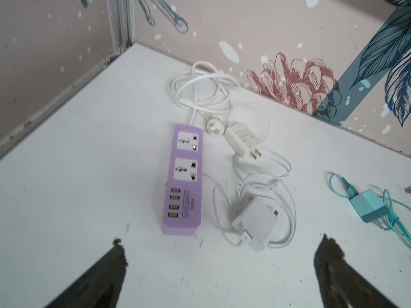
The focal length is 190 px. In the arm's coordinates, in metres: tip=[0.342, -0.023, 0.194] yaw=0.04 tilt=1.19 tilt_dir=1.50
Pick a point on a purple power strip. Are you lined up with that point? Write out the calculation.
Purple power strip: pixel (184, 180)
Going straight down, the gripper lands at: (174, 293)
Gap right in the image ≈ -0.006 m, ignoring height (the point only appears right of the landing spot because of the viewpoint)
Gap up in the image ≈ 0.118 m
Image right, in the arm's axes = (cos(yaw), sin(yaw)) = (cos(0.04), sin(0.04)) = (0.999, 0.040)
Image up, in the arm's axes = (-sin(yaw), cos(yaw)) = (-0.040, 0.999)
Move = gap right × image right + gap up × image up = -0.006 × (0.999, 0.040) + 0.118 × (-0.040, 0.999) = (-0.011, 0.118) m
Goal = tip + move = (0.342, -0.023) + (-0.011, 0.118) = (0.331, 0.095) m
Length of the move = √((-0.011)² + 0.118²) = 0.119 m
Lined up (within 0.02 m)? 0.119 ≥ 0.02, so no
